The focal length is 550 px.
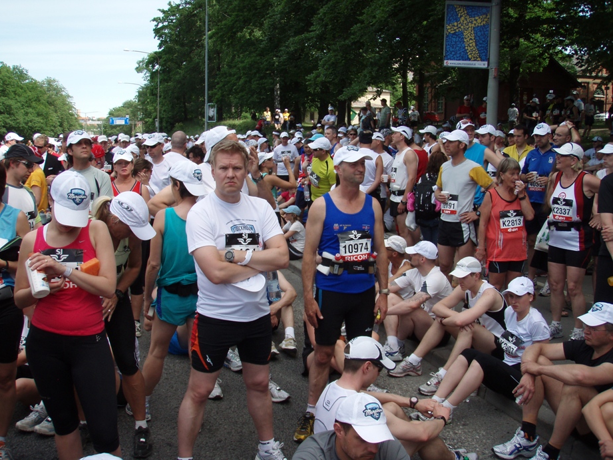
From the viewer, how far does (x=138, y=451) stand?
3.82 meters

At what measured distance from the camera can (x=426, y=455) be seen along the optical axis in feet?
11.6

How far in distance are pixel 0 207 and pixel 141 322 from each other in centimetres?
311

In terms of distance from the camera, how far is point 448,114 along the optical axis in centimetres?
4319

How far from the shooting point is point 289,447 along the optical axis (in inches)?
158

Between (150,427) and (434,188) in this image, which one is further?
(434,188)

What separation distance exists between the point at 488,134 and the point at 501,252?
3448 mm

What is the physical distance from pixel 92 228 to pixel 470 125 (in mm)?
7009

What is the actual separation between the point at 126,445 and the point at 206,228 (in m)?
1.84

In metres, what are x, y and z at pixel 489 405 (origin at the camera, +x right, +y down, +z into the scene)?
(1.56, 1.50, 4.72)

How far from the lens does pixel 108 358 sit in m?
3.18

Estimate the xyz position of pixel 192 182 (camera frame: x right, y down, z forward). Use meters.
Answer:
(-0.84, -0.35, 4.06)

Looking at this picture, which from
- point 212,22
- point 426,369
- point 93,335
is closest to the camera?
point 93,335

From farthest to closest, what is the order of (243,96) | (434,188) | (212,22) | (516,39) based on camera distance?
(212,22) > (243,96) > (516,39) > (434,188)

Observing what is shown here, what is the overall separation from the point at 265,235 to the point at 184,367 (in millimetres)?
2487

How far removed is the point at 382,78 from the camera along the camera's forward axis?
17.2 meters

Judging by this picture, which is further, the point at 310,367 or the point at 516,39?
the point at 516,39

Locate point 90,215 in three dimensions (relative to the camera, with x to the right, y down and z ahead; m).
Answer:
(-1.57, -0.11, 4.01)

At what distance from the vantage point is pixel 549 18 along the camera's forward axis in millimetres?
14637

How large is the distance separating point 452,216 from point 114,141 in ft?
59.4

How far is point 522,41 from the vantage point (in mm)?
19317

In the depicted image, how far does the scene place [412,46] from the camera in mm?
16783

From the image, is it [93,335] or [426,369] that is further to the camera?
[426,369]
